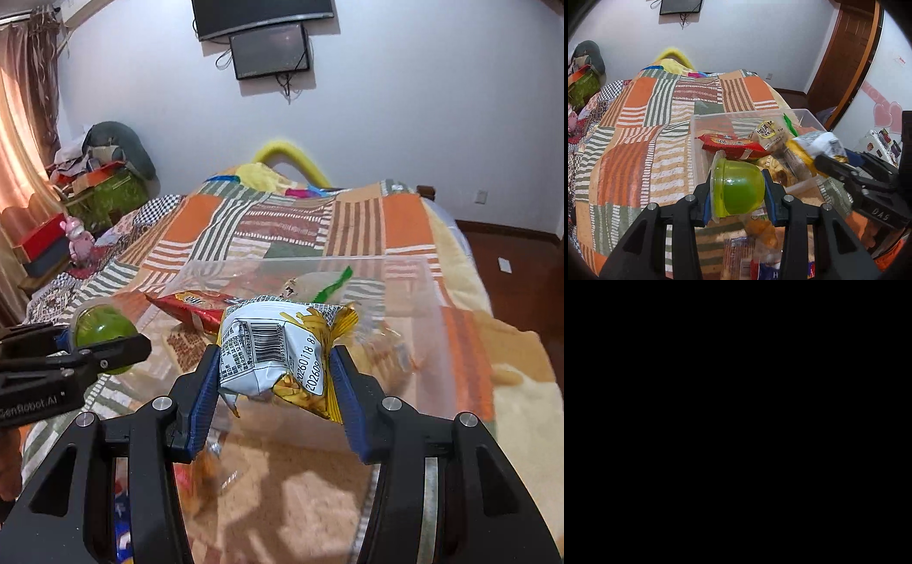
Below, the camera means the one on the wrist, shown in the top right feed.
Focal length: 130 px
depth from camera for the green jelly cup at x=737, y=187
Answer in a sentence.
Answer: As far as I can tell, the green jelly cup at x=737, y=187 is 87 millimeters from the camera.
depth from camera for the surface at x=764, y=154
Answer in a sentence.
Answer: As far as I can tell, the surface at x=764, y=154 is 175 millimeters from the camera.
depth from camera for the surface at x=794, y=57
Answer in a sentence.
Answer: As far as I can tell, the surface at x=794, y=57 is 1514 millimeters from the camera.
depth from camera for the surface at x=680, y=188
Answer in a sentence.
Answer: As far as I can tell, the surface at x=680, y=188 is 188 millimeters from the camera.
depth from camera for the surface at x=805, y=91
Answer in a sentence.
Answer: As far as I can tell, the surface at x=805, y=91 is 2075 millimeters from the camera.
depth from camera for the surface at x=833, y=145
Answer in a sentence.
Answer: As far as I can tell, the surface at x=833, y=145 is 123 millimeters from the camera.
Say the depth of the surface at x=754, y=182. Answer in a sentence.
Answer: Relative to the camera, the surface at x=754, y=182 sits at a depth of 91 millimeters.
